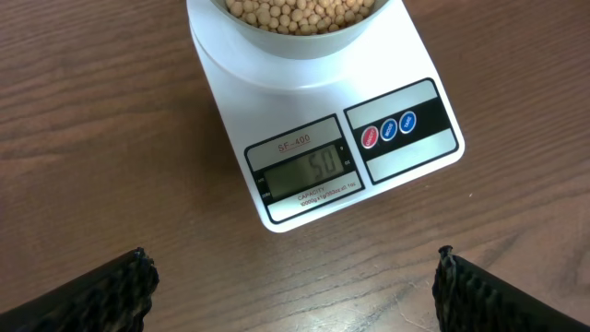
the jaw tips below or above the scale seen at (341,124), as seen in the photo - Below
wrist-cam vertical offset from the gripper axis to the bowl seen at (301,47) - Up by 58 mm
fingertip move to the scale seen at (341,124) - Right by 31 mm, up by 7 mm, forward by 127 mm
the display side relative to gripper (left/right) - Right
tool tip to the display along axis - 113 mm
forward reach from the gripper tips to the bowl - 113 mm
